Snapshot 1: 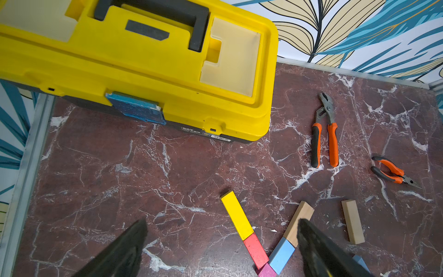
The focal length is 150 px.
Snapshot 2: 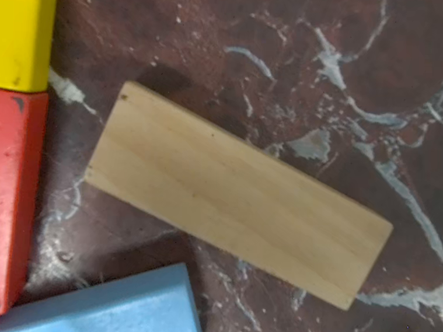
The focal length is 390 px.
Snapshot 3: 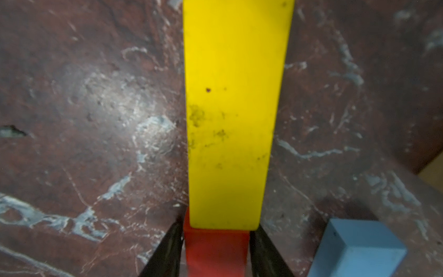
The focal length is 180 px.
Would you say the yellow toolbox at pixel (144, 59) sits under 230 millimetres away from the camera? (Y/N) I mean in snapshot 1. Y
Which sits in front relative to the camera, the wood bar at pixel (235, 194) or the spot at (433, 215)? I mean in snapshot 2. wood bar at pixel (235, 194)
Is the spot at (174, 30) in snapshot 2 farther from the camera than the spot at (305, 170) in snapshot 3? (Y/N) Y
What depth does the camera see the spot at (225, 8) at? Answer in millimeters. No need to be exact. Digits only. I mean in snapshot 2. 118
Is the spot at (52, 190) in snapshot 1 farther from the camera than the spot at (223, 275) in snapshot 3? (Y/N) Y
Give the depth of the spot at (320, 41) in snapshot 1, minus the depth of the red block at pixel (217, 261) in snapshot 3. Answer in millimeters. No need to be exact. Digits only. 324
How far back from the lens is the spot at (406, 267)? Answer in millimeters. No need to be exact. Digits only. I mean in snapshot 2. 143
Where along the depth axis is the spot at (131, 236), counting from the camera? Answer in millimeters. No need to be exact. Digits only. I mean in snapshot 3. 102
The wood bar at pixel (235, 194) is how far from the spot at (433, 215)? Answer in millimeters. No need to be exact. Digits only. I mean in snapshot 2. 73
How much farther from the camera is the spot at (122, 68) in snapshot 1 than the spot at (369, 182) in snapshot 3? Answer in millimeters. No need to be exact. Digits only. 86
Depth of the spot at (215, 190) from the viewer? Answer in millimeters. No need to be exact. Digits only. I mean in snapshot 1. 340
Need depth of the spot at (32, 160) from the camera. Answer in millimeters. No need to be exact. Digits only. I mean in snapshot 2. 113
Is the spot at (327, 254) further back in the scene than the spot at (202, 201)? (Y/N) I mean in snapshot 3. Y
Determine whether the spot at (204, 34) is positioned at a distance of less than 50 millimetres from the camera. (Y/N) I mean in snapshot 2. N
